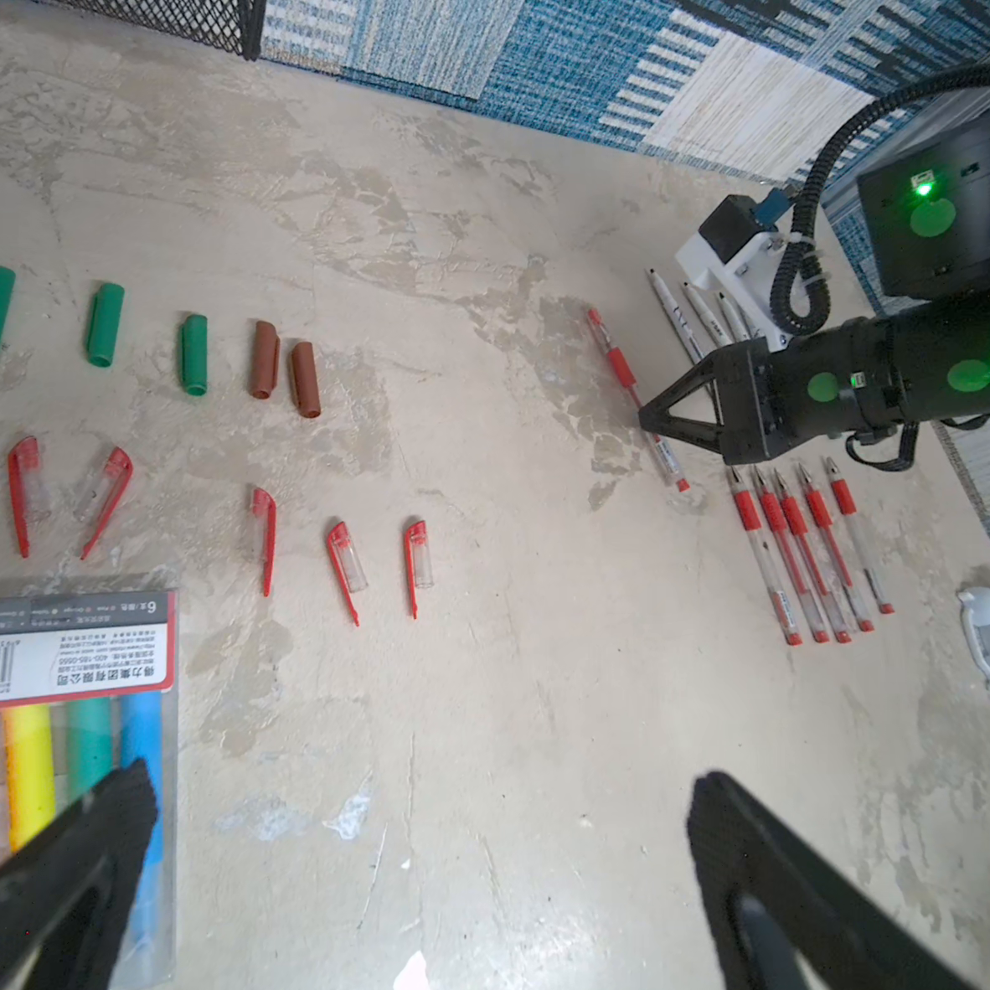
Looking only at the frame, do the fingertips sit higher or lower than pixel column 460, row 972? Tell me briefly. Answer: The fingertips are higher in the frame.
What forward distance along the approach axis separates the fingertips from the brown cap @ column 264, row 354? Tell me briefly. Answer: About 25.2 centimetres.
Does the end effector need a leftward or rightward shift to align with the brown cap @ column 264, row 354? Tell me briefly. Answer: Left, I think.
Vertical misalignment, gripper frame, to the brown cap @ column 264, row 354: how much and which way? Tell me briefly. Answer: Approximately 0.6 centimetres up.
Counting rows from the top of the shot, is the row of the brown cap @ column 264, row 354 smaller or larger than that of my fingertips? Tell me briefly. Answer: The row number is smaller for the brown cap @ column 264, row 354.
